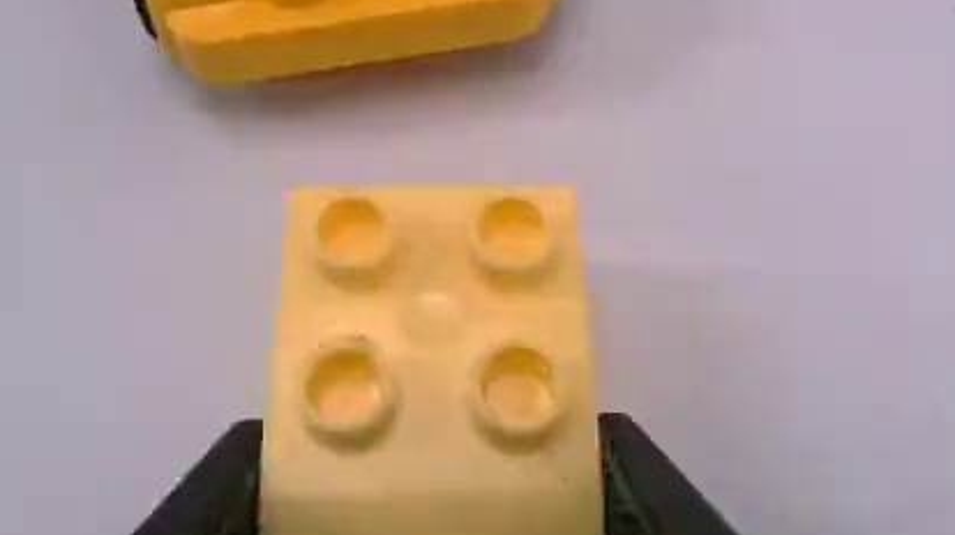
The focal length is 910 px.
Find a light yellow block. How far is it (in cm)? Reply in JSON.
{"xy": [432, 485], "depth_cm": 8.2}
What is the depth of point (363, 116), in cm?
13.1
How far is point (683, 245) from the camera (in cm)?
11.8
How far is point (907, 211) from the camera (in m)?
0.120
